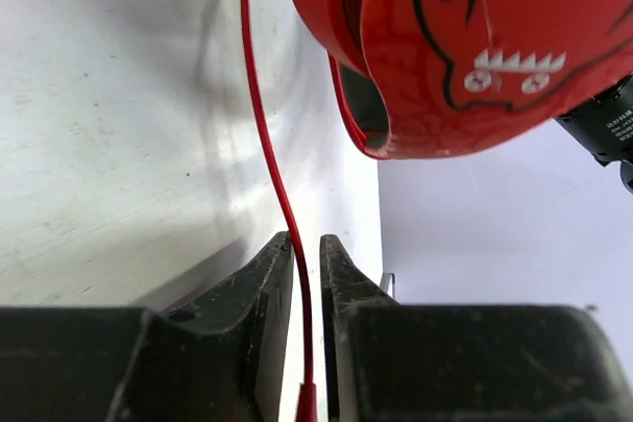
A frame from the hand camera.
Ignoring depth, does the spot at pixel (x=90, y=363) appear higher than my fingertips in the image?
No.
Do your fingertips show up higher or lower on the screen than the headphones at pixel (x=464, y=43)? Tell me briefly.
In the picture, the fingertips appear lower than the headphones at pixel (x=464, y=43).
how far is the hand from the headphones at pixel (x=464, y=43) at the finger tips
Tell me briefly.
96mm away.
